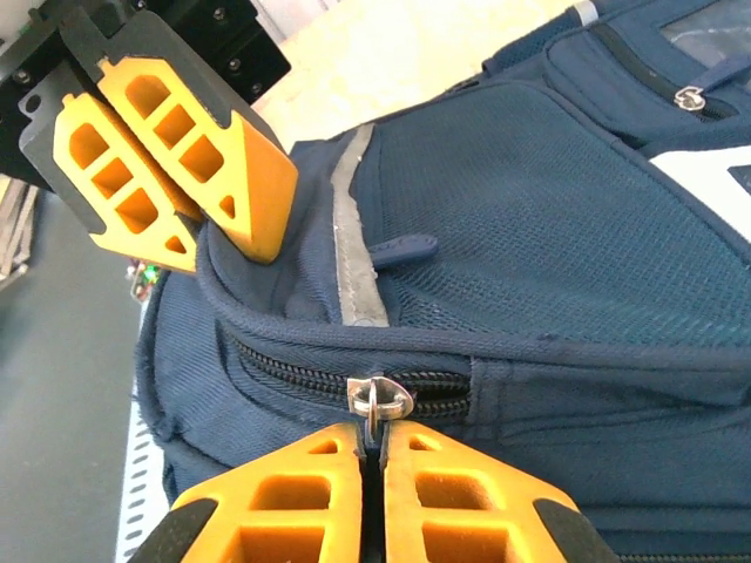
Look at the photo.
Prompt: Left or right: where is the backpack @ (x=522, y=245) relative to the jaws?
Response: Should be right.

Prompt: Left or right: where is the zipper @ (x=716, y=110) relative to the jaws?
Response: Should be right.

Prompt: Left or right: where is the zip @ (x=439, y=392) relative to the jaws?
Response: Should be right.

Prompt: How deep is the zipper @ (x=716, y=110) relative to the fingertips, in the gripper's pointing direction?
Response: Estimated 0.145 metres.

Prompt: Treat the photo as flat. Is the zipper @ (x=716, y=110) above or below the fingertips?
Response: The zipper @ (x=716, y=110) appears above the fingertips in the photo.

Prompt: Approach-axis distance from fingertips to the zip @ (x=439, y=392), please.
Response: Roughly 0.006 metres ahead of the tips.

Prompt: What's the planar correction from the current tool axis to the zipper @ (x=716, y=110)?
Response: Go 0.147 metres to the right and 0.048 metres up.

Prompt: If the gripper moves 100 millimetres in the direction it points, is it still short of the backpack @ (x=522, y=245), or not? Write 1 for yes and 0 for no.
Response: 0

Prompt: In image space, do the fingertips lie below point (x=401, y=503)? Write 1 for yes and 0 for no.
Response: 0.

